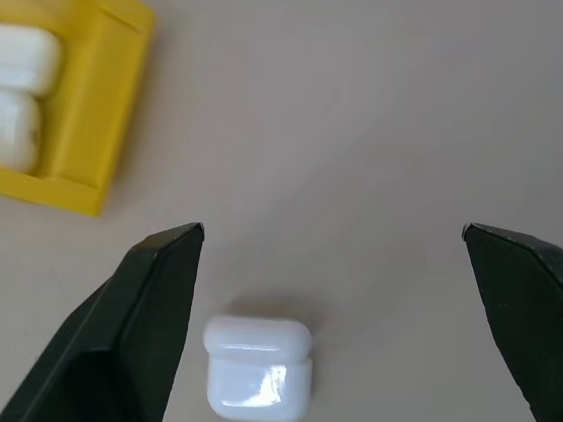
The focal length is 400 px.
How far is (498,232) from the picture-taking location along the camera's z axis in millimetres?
89

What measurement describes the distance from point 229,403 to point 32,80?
0.194 meters

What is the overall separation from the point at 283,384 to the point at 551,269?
139mm

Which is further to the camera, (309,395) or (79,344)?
(309,395)

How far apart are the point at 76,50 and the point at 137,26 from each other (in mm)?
46

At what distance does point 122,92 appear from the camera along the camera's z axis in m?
0.204

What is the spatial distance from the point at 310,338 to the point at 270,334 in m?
0.020

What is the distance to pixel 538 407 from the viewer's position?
70 millimetres

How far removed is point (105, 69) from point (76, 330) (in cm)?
16.9

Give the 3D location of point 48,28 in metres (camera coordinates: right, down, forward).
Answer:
(-0.125, -0.098, 0.217)

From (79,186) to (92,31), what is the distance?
7.7 cm

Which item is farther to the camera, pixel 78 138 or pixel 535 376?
pixel 78 138

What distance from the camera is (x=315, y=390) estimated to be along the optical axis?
0.189 meters

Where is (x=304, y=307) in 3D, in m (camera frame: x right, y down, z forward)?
(0.012, 0.048, 0.196)

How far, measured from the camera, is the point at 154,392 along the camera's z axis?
6.9cm

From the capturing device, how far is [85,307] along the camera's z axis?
66 mm

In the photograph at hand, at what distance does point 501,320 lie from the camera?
0.083 m

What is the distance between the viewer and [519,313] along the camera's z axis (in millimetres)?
77

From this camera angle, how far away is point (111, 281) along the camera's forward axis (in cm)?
6.9

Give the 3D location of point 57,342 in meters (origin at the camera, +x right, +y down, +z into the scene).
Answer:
(-0.035, 0.020, 0.062)

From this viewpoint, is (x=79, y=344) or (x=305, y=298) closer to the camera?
(x=79, y=344)
